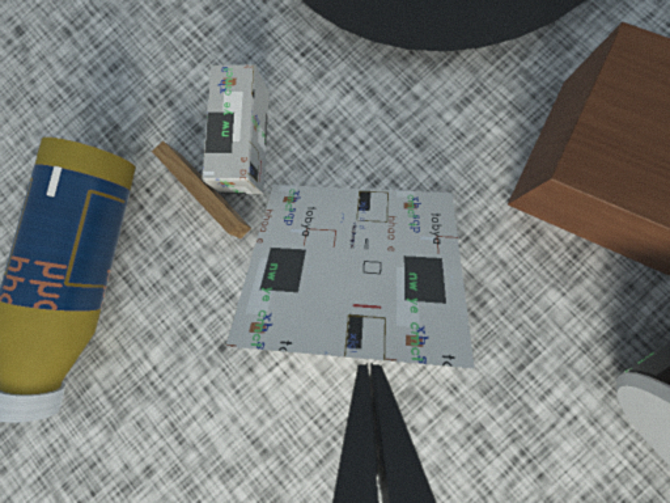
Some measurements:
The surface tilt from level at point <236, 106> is 0°.
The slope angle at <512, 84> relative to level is 0°.
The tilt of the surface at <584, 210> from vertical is 0°.
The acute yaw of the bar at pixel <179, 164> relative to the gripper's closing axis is 46°.
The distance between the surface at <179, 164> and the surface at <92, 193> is 4.7 cm.
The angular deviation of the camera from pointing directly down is 8°.
